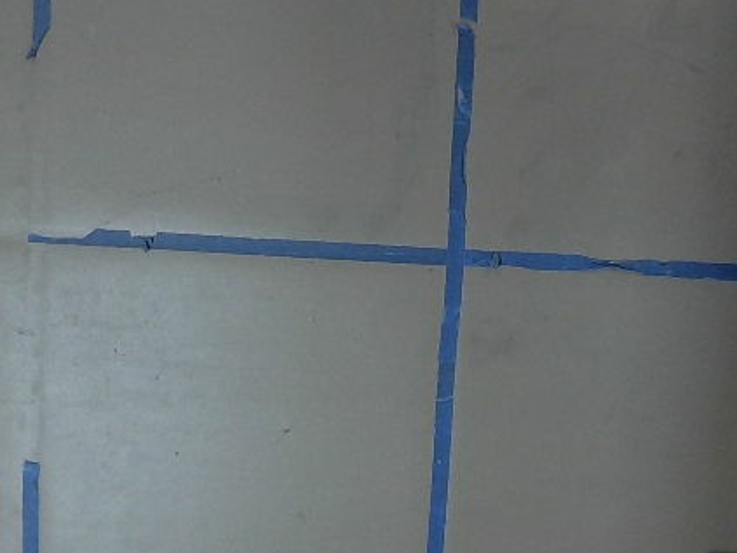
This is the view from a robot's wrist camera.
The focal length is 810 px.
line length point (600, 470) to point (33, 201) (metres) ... 0.371
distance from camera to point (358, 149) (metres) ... 0.467
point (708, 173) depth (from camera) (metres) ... 0.458
